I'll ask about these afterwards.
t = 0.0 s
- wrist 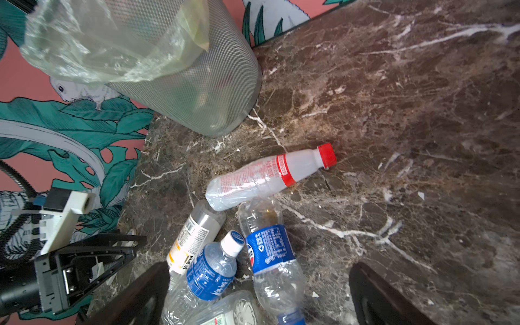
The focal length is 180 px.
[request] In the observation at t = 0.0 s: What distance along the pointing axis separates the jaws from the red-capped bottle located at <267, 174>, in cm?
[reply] 16.6 cm.
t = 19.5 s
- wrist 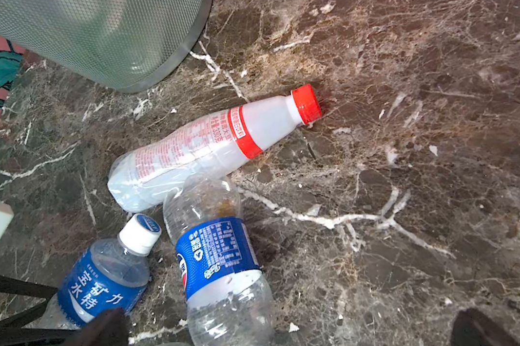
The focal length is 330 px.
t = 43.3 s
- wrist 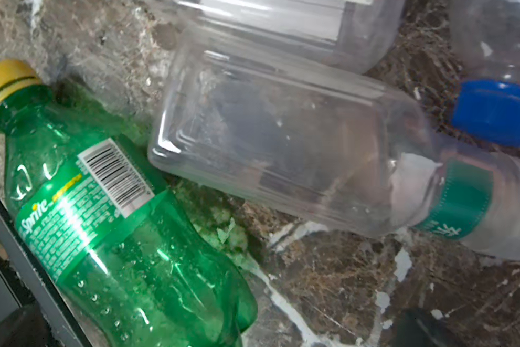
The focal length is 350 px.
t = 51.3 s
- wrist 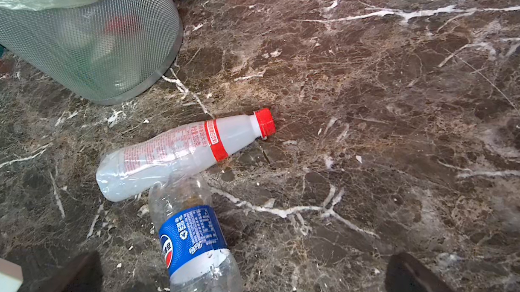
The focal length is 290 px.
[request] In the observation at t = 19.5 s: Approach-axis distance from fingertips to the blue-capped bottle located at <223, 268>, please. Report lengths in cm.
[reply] 10.7 cm.
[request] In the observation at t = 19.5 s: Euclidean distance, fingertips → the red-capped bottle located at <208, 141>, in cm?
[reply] 20.5 cm.
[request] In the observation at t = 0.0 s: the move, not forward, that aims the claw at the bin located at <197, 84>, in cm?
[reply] 9.5 cm left, 6.9 cm up.
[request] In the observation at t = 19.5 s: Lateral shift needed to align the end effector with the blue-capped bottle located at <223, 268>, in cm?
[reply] 4.2 cm left.
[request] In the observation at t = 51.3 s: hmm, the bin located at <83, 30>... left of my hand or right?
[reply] Left.
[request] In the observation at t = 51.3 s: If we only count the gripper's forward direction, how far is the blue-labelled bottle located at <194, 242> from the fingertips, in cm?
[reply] 11.2 cm.
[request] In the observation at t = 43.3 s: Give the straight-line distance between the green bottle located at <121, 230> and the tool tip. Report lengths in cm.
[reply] 5.7 cm.
